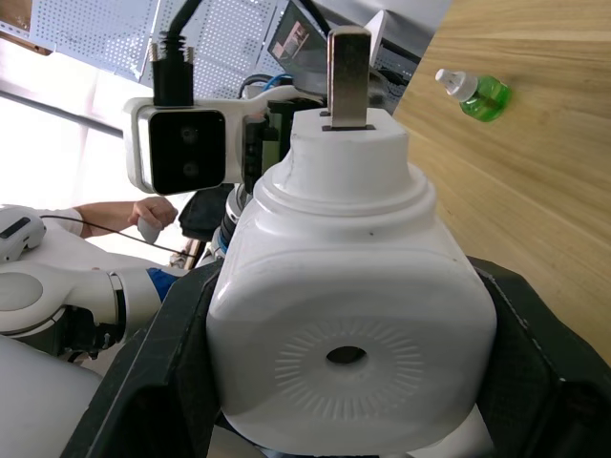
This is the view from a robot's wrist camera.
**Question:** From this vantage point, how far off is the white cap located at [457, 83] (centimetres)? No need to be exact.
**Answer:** 40 cm.

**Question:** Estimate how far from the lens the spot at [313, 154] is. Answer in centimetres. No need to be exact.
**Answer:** 7 cm.

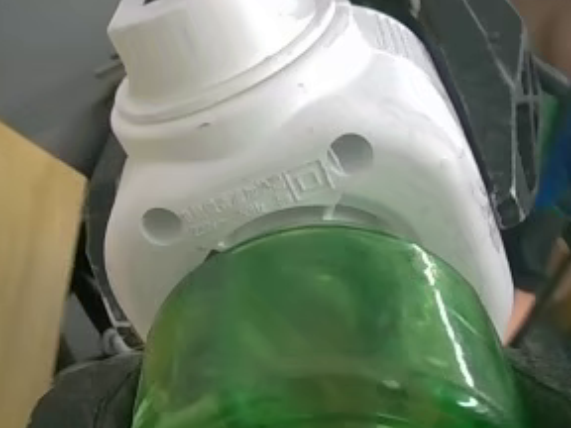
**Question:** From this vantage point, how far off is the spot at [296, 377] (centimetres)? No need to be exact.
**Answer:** 7 cm.

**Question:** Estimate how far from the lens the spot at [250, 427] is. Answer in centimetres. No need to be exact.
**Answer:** 7 cm.

